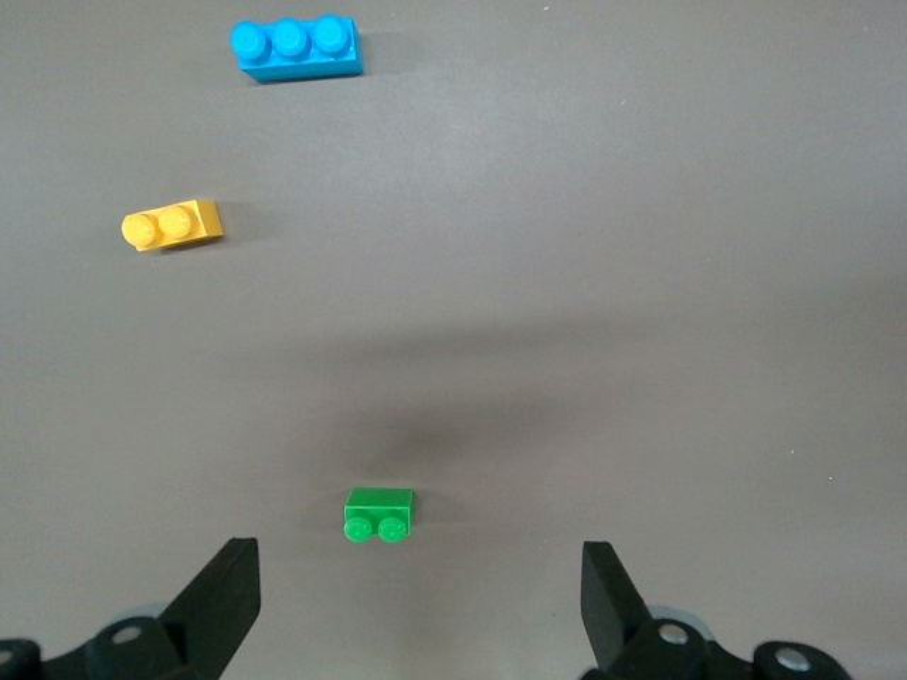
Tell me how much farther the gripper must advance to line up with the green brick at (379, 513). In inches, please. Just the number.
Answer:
14.1
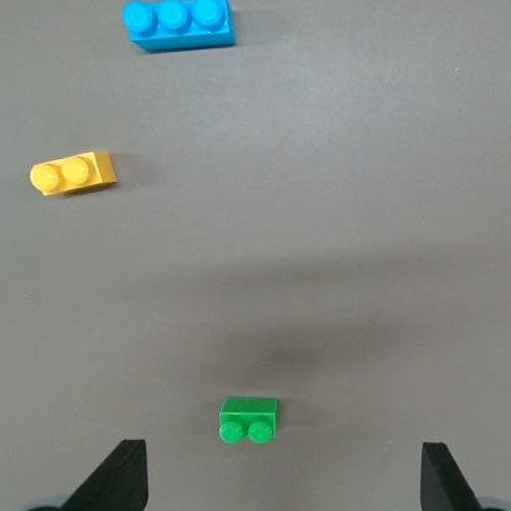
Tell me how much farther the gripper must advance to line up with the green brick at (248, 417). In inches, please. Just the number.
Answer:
14.1
